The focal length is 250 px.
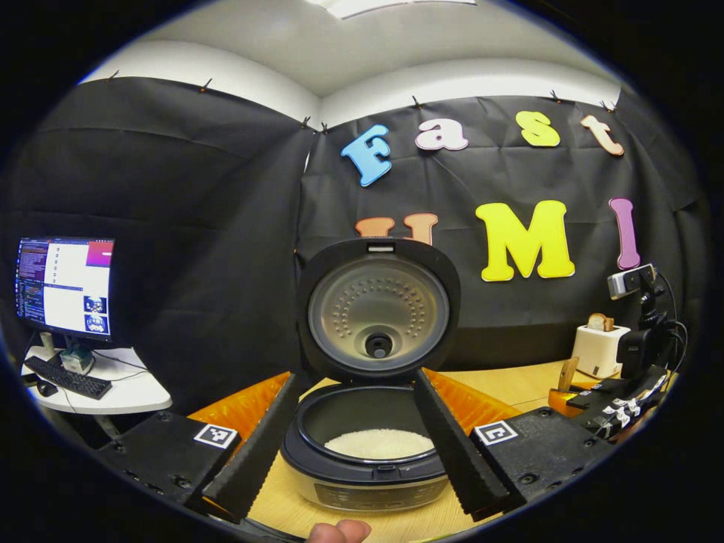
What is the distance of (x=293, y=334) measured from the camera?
959 mm

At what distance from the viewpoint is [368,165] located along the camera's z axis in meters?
0.959

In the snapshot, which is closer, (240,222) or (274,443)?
(274,443)

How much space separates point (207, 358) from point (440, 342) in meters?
0.784

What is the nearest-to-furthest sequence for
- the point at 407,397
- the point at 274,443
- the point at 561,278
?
the point at 274,443 → the point at 407,397 → the point at 561,278

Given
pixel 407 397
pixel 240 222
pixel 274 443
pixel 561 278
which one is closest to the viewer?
pixel 274 443

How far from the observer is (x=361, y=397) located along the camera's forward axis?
29.1 centimetres

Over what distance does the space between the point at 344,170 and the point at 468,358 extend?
101.4 centimetres

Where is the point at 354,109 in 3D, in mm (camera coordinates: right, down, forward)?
(-48, -1372, 1408)

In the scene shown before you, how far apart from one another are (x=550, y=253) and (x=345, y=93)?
203.5cm

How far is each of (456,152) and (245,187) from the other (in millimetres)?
840

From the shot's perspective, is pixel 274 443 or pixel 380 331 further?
pixel 380 331

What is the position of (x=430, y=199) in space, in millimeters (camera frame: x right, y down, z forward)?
(254, -303, 829)

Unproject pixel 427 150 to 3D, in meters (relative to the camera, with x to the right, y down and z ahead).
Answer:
(0.270, -0.559, 0.836)

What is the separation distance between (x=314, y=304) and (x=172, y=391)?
0.773m

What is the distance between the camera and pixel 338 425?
270 mm

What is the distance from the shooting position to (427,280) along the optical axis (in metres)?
0.284

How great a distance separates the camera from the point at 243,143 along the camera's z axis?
2.524 feet

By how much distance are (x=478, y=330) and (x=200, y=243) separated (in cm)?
98.0

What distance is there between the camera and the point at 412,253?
268mm

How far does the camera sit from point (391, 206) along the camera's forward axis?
0.905 meters

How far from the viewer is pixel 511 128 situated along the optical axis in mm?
639

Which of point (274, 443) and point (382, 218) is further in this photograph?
point (382, 218)
